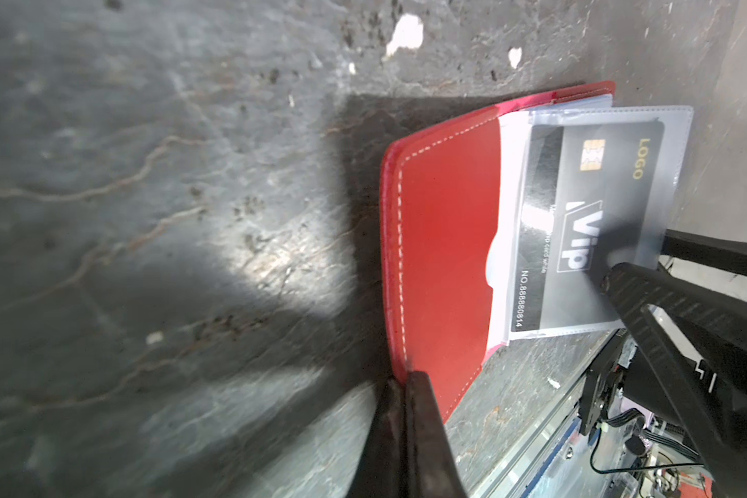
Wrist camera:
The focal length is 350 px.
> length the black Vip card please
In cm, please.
7.9
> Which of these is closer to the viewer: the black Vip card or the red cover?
red cover
